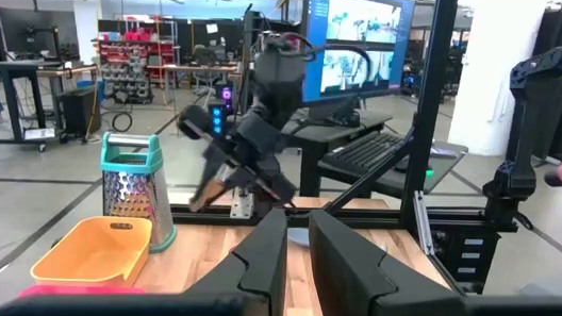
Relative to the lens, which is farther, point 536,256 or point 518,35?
point 518,35

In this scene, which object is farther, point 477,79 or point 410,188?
point 477,79

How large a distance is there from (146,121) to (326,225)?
404.7 centimetres

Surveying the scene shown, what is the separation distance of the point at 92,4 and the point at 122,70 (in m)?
0.774

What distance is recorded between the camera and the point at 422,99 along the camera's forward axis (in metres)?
0.679

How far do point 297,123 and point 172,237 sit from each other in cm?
65.3

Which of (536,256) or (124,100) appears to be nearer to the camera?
(536,256)

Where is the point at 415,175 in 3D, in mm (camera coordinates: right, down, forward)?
(278, 36, 725)

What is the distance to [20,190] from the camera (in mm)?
2368

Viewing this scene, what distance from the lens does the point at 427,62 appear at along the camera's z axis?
0.655 metres

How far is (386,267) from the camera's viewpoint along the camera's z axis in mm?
69

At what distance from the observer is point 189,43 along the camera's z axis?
4026 mm

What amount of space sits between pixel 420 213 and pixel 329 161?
0.343m

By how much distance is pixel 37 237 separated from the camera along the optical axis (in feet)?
6.276

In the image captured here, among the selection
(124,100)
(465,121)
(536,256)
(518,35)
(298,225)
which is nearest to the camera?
(298,225)

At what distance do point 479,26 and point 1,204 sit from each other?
402.1cm

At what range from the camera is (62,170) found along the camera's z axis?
2.686 meters

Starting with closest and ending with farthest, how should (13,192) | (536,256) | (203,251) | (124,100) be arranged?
(203,251) → (536,256) → (13,192) → (124,100)

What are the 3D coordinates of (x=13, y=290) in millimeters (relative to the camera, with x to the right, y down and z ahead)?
(-1269, 630, 1553)

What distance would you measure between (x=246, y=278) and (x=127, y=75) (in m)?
4.442

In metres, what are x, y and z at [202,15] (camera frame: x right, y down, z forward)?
(-0.913, -1.657, 3.989)

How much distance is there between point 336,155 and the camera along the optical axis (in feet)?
3.321

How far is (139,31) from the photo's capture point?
154.40 inches
